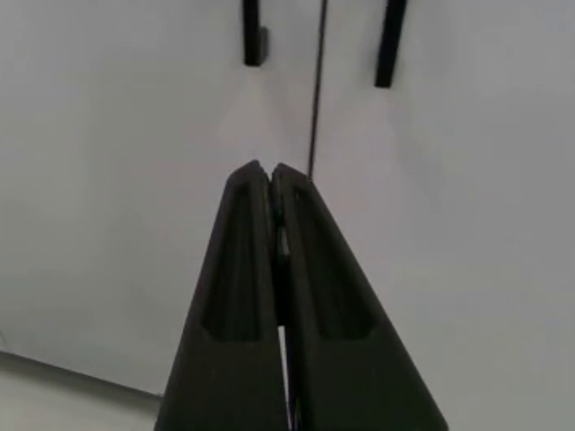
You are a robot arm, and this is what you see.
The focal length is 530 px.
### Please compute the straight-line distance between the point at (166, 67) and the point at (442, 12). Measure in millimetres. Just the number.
178

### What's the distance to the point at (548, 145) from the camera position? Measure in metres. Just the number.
0.327

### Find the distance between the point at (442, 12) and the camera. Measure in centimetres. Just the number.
29.2

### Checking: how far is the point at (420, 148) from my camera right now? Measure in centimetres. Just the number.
34.8

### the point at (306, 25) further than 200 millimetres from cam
Yes.

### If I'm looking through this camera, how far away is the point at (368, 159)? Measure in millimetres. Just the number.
362

